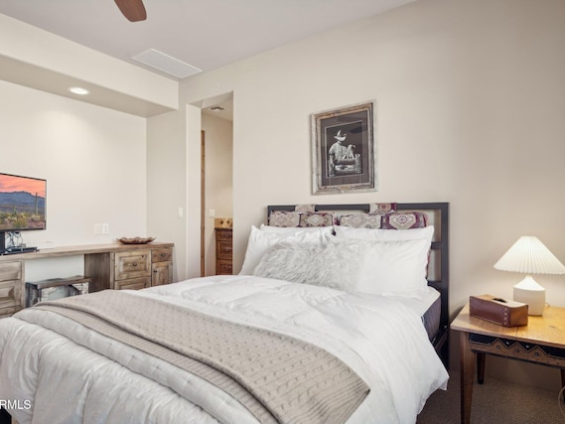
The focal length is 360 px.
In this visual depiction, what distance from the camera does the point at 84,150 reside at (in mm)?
4018

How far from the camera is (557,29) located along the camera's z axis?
2.25 m

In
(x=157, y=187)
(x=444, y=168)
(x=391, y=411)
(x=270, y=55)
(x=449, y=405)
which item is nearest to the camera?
(x=391, y=411)

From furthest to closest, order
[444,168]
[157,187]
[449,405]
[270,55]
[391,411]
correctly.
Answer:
[157,187]
[270,55]
[444,168]
[449,405]
[391,411]

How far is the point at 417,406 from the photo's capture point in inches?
60.9

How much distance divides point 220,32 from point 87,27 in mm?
1122

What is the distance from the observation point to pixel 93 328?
1.44m

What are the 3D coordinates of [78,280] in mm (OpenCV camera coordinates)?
(-2025, 681, 3591)

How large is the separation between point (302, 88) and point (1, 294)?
121 inches

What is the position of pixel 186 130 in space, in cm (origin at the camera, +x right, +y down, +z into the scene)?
(-112, -94, 420)

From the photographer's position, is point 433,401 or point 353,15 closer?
point 433,401

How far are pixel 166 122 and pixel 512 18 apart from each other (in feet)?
11.6

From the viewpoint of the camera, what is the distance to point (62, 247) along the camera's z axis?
144 inches

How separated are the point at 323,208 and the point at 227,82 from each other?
5.83ft

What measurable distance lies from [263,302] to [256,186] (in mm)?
1963

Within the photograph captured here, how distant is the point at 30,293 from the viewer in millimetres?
3425

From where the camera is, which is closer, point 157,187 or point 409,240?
point 409,240

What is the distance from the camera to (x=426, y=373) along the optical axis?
1684 mm

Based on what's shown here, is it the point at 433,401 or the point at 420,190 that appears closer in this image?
the point at 433,401

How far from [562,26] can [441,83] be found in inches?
28.2

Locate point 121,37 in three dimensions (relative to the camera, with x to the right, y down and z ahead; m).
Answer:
(-1.44, -1.56, 3.24)

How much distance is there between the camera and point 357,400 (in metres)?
1.12

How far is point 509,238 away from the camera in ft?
7.85
